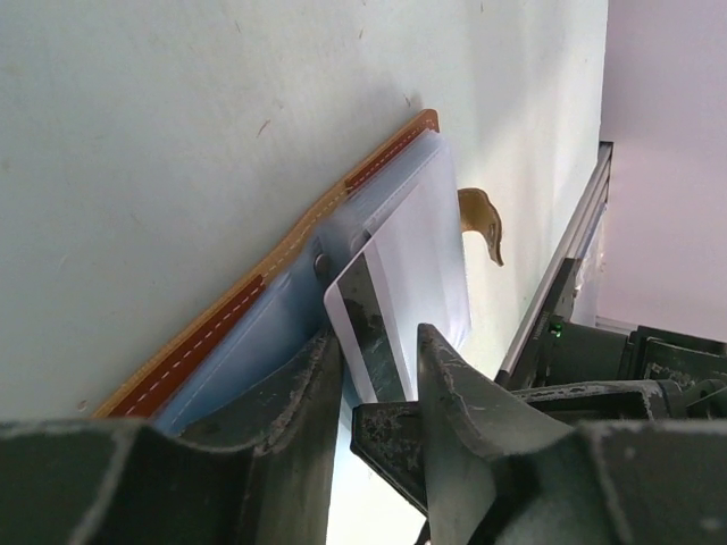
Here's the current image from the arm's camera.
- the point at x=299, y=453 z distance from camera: 8 centimetres
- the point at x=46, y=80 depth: 8 centimetres
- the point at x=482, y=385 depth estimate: 9 centimetres
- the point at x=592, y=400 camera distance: 15 centimetres
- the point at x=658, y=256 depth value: 64 centimetres
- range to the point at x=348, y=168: 14 centimetres
